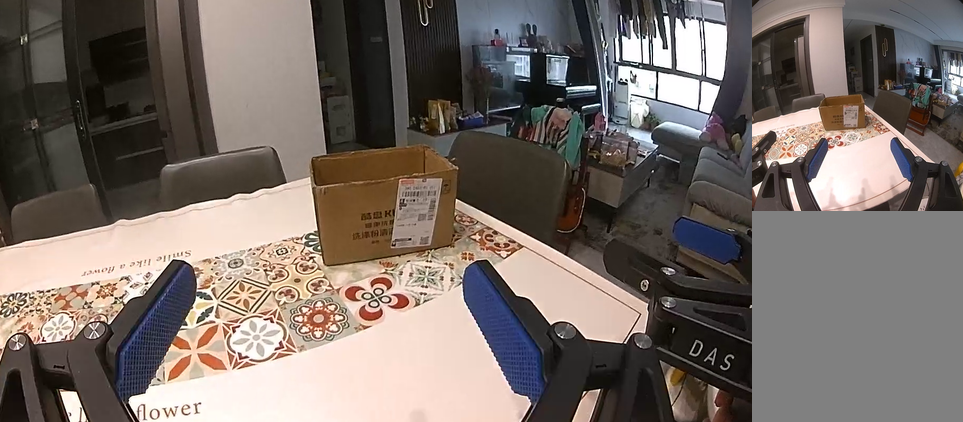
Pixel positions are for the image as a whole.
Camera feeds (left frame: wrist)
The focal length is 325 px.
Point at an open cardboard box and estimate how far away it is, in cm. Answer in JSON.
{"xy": [383, 205], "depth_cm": 48.8}
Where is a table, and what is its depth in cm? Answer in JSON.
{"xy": [386, 392], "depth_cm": 28.7}
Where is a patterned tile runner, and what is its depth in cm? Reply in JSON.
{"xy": [249, 302], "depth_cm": 45.1}
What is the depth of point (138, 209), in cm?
253.8
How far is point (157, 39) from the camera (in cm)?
151.1
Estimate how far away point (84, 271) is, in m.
0.52
